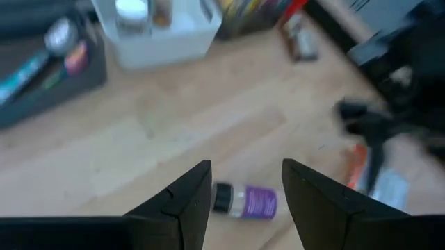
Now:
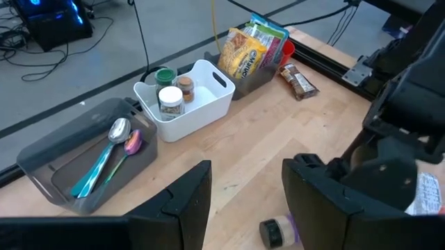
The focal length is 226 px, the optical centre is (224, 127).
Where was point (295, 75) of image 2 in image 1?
[297, 33]
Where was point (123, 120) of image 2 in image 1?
[67, 26]
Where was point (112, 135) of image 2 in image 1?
[49, 41]
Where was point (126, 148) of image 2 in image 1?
[67, 62]
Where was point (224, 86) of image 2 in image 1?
[210, 19]
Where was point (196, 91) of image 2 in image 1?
[175, 16]
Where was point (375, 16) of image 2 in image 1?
out of view
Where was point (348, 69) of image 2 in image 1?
[358, 43]
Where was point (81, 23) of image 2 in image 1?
out of view
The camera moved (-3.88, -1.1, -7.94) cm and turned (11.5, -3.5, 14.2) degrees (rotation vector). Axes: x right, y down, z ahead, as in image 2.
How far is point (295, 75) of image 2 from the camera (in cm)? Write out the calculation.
Match in image 1: (297, 33)
Lens distortion: small
Without the rotation = (297, 33) rotated by (-11.5, 3.5, -14.2) degrees = (288, 66)
Shift in y = 66 - 75 = -9 px, too small to triangulate
Depth by eye ≈ 65.0 cm
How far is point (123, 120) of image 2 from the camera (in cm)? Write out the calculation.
Match in image 1: (67, 26)
Lens distortion: small
Without the rotation = (67, 26) rotated by (-11.5, 3.5, -14.2) degrees = (81, 114)
Shift in x = 81 - 123 = -42 px
Pixels from centre = 81 - 224 = -143 px
Depth = (focal length × move right - pixels from centre × move ahead) / shift = (226 × (-3.88) - (-143) × (-7.94)) / (-42) = (-876.88 - 1135.42) / (-42) = -2012.3 / (-42) = 47.9 cm
